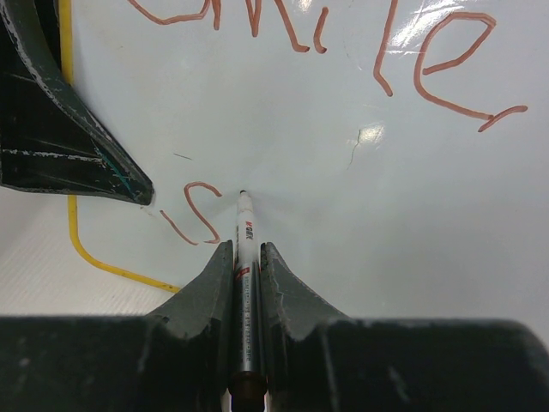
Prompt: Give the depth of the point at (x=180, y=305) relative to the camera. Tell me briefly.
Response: I'd say 84 millimeters.

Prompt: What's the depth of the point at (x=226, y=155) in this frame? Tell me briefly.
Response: 203 millimeters.

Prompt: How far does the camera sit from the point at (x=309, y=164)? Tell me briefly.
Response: It's about 199 millimeters away.

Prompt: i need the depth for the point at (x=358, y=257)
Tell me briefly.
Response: 226 millimeters from the camera.

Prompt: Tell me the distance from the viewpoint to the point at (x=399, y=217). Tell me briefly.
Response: Around 208 millimeters.

